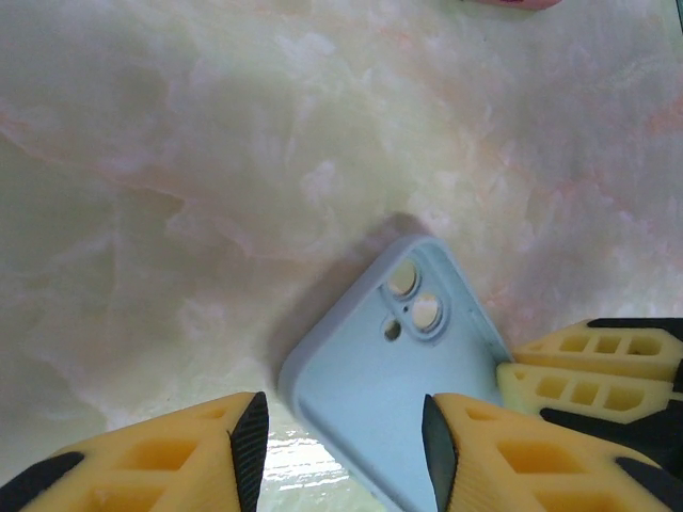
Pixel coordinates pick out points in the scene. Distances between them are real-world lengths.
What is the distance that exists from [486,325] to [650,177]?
165mm

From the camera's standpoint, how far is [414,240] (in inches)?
5.83

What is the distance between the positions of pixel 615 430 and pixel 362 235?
0.316 feet

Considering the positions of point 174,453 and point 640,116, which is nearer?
point 174,453

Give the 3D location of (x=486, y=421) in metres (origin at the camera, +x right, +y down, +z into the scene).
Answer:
(0.026, 0.030, 0.074)

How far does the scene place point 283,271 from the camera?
0.13 meters

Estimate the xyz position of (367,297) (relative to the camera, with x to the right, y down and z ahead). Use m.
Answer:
(0.009, 0.013, 0.137)

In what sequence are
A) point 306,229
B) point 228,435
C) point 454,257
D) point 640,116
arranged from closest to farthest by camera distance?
point 228,435 → point 306,229 → point 454,257 → point 640,116

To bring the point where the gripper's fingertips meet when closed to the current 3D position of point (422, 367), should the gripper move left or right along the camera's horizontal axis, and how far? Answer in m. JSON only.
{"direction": "right", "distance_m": 0.029}

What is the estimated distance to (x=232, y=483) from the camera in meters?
0.07

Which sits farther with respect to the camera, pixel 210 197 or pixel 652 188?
pixel 652 188

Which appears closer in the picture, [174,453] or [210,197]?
[174,453]

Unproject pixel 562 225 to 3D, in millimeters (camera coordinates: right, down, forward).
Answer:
(107, -14, 201)

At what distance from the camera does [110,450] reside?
63 millimetres

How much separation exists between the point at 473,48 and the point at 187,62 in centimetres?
11.1

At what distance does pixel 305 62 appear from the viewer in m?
0.13

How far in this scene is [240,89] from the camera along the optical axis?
11.6 centimetres

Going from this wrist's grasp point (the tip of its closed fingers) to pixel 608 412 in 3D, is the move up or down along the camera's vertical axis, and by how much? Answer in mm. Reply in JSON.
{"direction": "down", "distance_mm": 19}

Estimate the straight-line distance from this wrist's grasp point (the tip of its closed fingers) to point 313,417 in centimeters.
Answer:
4.4

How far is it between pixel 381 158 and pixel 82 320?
0.10 metres

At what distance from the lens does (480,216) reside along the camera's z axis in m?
0.17

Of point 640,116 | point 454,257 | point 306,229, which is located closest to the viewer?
point 306,229

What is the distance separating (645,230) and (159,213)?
0.27 metres

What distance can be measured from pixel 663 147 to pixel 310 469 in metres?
0.27

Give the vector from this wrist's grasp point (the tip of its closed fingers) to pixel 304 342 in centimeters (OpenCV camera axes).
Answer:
(-1.3, -0.3, 3.5)

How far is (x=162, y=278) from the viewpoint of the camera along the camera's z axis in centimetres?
10.8

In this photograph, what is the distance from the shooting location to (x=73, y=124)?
96 mm
